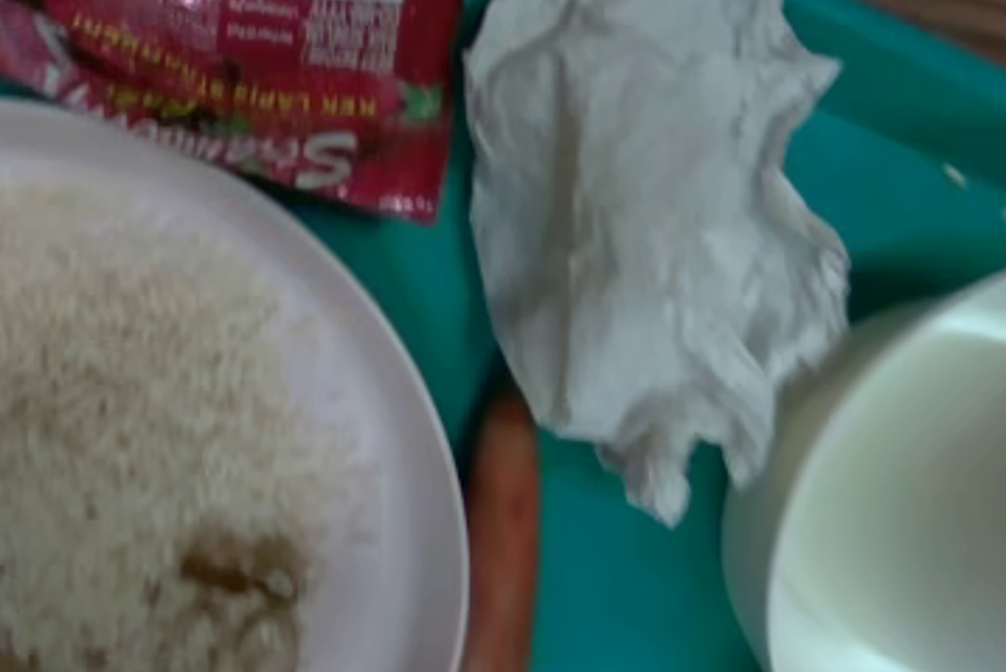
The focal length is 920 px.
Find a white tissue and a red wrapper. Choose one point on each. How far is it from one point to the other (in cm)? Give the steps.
White tissue: pixel (664, 262), depth ≈ 15.8 cm
Red wrapper: pixel (257, 46), depth ≈ 17.5 cm
Gap in the image plane ≈ 8.6 cm
Depth gap = 17.5 − 15.8 = 1.7 cm
Straight-line distance = √(gap in the image plane² + depth gap²) = √(8.6² + 1.7²) = 8.8 cm
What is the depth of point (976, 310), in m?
0.162
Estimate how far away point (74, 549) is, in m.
0.184
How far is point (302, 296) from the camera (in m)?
0.187
